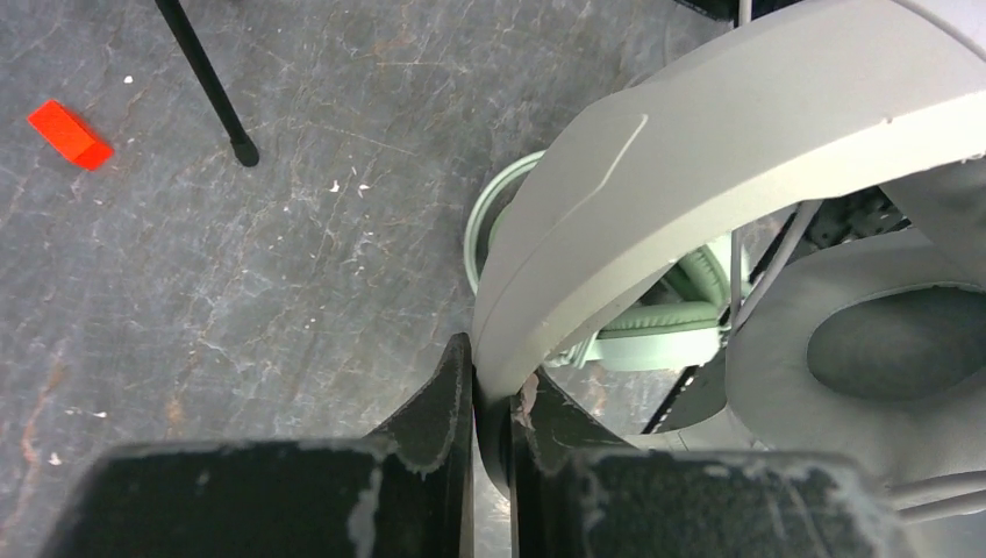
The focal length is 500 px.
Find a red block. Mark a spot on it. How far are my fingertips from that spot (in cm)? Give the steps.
Where the fingertips would meet: at (494, 343), depth ~ 14.9 cm
Red block: at (59, 127), depth ~ 40.4 cm
Ahead = object depth - fingertip depth = 40.4 - 14.9 = 25.5 cm
Right of the fingertips ~ -35.6 cm
Down from the fingertips ~ -14.3 cm
Straight-line distance = sqrt(ahead**2 + right**2 + down**2) = sqrt(25.5**2 + (-35.6)**2 + (-14.3)**2) = 46.1 cm
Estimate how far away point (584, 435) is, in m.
0.078
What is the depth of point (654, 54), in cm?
48.6
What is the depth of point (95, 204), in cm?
42.5
